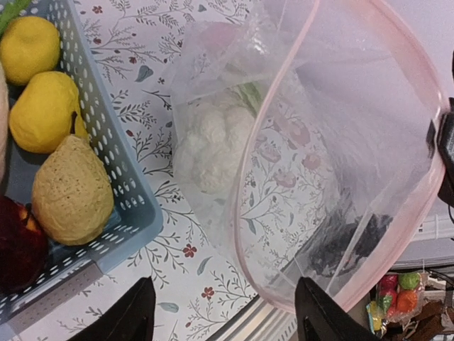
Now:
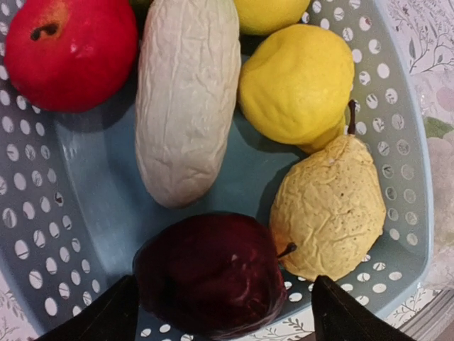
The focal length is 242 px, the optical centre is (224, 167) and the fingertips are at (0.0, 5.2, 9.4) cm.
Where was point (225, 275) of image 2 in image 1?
out of view
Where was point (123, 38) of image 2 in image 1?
out of view
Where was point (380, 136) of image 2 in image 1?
[101, 132]
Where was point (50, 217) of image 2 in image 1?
out of view
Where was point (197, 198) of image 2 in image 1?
out of view
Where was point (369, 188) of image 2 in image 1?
[77, 164]
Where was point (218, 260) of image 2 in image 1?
out of view
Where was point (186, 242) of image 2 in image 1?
out of view
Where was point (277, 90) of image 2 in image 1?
[17, 117]
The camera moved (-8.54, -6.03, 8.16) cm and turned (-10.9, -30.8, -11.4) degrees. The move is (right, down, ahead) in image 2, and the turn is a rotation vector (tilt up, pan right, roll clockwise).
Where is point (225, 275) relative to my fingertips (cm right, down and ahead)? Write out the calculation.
Match in image 1: out of view, so can't triangulate
Estimated depth: about 9.3 cm
Right of the camera: about 0.1 cm
Down from the camera: about 4.5 cm
From the fingertips = (right, down, depth) - fingertips = (0.1, 4.5, 9.3) - (0.0, 5.2, 9.4) = (0.1, -0.7, -0.1) cm
Is that point where the fingertips would close? yes
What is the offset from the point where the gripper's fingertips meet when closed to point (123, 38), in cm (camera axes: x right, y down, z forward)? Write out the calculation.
Match in image 1: out of view, so can't triangulate
Estimated depth: about 9.5 cm
Right of the camera: about -4.7 cm
Down from the camera: about -6.0 cm
From the fingertips = (right, down, depth) - fingertips = (-4.7, -6.0, 9.5) - (0.0, 5.2, 9.4) = (-4.7, -11.2, 0.1) cm
Is that point where the fingertips would close? no
